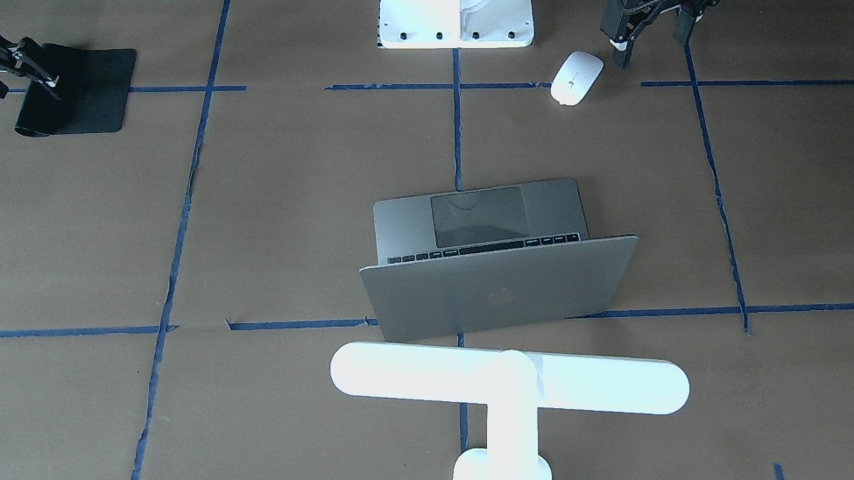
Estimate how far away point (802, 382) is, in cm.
81.6
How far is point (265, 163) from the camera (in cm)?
92.2
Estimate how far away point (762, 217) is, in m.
0.93
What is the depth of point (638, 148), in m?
0.97
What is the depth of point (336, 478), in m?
0.75
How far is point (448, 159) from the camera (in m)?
0.94
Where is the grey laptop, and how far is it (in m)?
(454, 263), 0.648 m
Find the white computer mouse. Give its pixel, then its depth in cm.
(576, 75), 98.6 cm
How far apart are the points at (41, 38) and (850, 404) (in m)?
1.36
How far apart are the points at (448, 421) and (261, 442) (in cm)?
23.4
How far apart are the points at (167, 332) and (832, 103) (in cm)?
108.6
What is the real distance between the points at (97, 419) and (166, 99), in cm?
49.7
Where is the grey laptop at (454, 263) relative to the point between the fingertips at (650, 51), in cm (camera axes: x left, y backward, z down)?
22.3, 5.3, 24.4
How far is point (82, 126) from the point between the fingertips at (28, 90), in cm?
8.0
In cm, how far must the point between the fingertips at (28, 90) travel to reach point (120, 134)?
13.3
